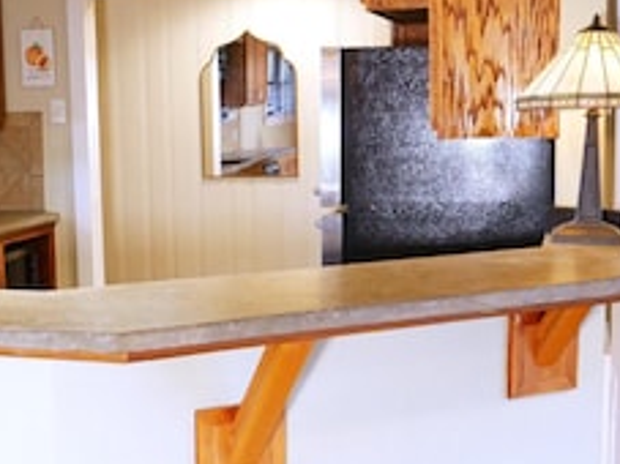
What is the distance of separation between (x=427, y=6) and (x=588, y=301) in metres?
1.24

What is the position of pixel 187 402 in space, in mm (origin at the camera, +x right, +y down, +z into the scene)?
(-226, 314, 2334)

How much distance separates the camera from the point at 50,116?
5.88m

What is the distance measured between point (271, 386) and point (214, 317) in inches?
12.2

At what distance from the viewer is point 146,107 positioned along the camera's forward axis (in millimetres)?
7389

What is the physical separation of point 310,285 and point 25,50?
386 cm

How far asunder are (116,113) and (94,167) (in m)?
1.56

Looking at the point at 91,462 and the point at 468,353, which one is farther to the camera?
the point at 468,353

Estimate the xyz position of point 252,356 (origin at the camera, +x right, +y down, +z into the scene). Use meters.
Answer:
(-0.11, 0.23, 2.40)

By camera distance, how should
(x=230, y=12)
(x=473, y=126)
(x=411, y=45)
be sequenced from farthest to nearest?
(x=230, y=12) > (x=411, y=45) > (x=473, y=126)

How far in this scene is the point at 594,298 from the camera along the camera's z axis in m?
2.48

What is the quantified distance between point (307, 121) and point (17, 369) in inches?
203

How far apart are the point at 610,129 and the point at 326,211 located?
0.94 metres

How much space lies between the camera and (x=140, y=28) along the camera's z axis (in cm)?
733

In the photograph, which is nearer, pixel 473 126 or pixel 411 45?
pixel 473 126

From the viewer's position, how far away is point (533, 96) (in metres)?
3.08

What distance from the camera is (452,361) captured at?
269 centimetres

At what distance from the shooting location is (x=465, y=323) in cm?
268

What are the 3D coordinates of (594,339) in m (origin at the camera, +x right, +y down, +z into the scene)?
(0.62, 0.24, 2.92)

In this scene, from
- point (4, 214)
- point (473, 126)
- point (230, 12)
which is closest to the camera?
point (473, 126)

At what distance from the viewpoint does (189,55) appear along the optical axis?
24.0ft

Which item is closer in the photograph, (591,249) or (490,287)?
(490,287)

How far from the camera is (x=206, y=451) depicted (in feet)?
7.76
